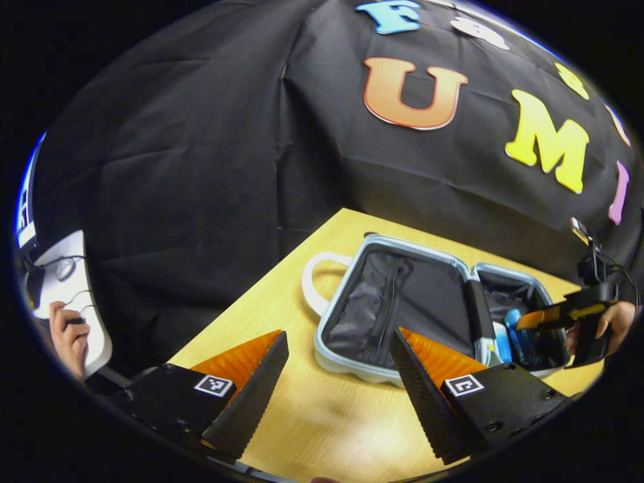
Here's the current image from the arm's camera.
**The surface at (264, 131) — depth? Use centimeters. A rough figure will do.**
59

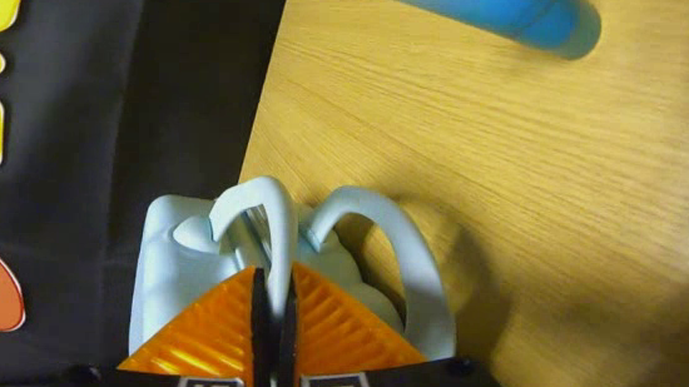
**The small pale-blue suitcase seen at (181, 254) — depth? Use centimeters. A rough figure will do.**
19

